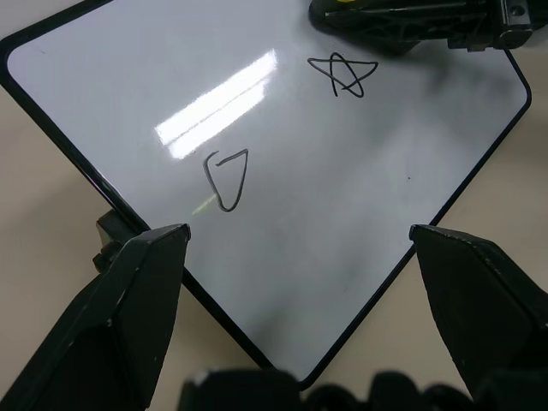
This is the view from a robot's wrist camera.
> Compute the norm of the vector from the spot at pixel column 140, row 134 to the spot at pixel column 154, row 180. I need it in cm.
~2.1 cm
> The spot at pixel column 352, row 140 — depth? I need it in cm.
Roughly 19.4 cm from the viewpoint.
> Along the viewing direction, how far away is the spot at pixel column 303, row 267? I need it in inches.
Close to 6.9 in.
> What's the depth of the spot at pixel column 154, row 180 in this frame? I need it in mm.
The spot at pixel column 154, row 180 sits about 149 mm away.
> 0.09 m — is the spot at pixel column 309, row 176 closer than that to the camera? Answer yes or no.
no
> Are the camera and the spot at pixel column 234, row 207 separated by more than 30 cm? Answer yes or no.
no
